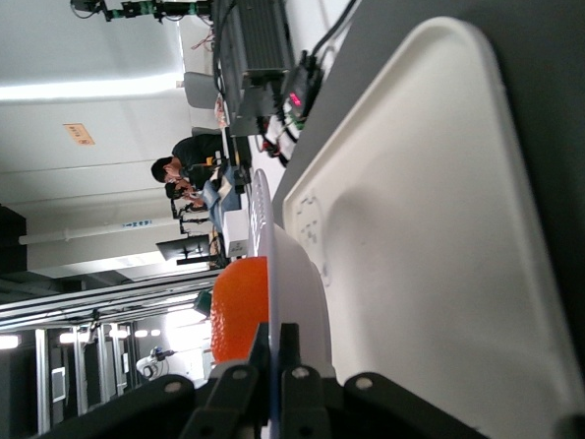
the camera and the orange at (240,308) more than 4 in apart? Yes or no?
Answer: yes
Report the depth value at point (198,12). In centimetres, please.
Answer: Seen from the camera, point (198,12) lies at a depth of 114.5 cm.
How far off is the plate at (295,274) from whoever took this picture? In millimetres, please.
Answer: The distance from the camera to the plate at (295,274) is 184 mm.
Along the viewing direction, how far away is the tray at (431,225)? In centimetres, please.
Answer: The estimated depth of the tray at (431,225) from the camera is 19.4 cm.
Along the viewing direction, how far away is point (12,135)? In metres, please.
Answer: Relative to the camera, point (12,135) sits at a depth of 3.511 m.
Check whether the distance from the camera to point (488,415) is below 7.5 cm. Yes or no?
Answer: no
